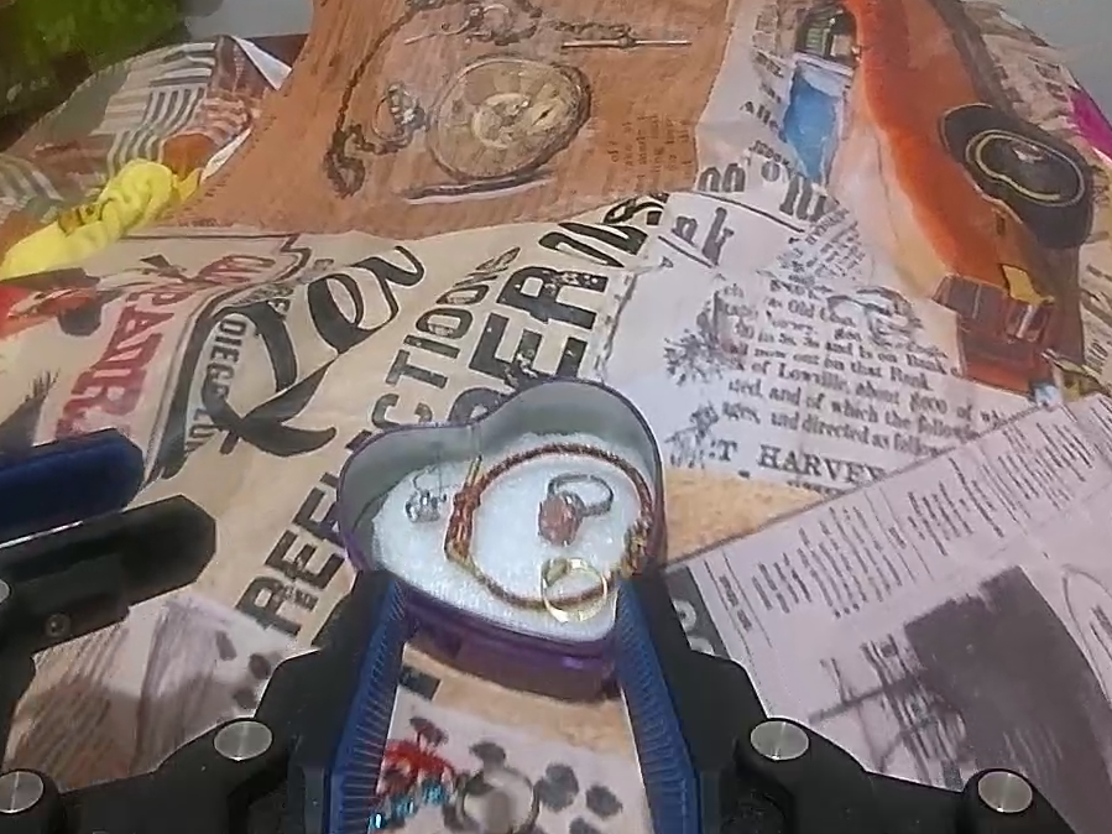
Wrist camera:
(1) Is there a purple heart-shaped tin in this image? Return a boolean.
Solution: True
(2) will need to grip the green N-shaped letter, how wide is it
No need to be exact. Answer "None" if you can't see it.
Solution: None
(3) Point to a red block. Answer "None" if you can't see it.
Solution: None
